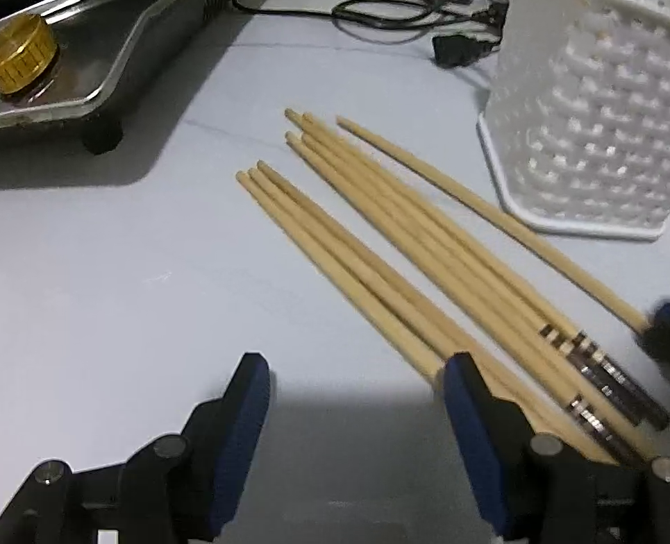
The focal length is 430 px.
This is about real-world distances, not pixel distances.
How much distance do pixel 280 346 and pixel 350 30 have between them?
0.306 m

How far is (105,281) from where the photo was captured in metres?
0.166

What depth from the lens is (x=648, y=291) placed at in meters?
0.162

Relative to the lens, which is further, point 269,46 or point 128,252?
point 269,46

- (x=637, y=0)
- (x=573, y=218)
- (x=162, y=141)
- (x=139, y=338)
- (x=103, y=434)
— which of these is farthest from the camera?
(x=162, y=141)

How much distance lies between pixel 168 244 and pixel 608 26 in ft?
0.638

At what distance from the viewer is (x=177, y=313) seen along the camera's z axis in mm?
157

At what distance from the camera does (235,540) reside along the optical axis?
108 millimetres

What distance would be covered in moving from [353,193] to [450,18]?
1.000ft

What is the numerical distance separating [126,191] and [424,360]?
0.169 metres

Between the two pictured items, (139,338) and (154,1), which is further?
(154,1)

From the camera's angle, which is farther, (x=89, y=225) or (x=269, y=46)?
(x=269, y=46)

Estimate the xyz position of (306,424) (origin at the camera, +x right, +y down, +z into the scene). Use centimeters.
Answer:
(-0.9, 4.9, 13.2)

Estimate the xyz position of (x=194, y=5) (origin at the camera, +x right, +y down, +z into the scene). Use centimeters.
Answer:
(-10.7, -19.5, 25.8)

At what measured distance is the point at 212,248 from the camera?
0.178 meters

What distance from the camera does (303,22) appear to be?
1.150ft

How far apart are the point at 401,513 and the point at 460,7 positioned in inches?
19.11

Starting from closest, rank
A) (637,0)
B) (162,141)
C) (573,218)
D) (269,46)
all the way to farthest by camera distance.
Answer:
(637,0), (573,218), (162,141), (269,46)

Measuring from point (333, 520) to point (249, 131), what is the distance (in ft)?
0.659

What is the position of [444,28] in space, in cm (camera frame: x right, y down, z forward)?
(10.2, -23.1, 34.8)

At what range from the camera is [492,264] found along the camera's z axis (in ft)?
0.549

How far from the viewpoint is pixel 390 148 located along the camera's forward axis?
216 millimetres

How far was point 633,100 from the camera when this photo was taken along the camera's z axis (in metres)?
0.122
